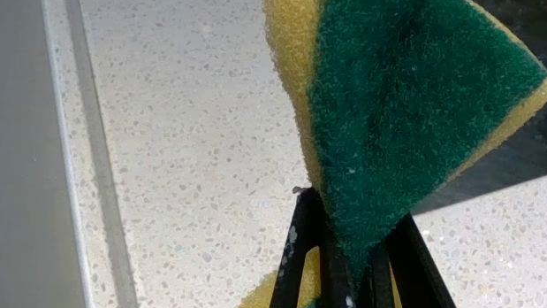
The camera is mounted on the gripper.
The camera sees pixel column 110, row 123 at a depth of 16 in.
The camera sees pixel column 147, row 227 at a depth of 14 in.
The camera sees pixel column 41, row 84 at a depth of 13 in.
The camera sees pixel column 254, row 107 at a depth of 16 in.
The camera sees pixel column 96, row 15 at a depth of 18 in.
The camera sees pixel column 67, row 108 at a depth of 14 in.
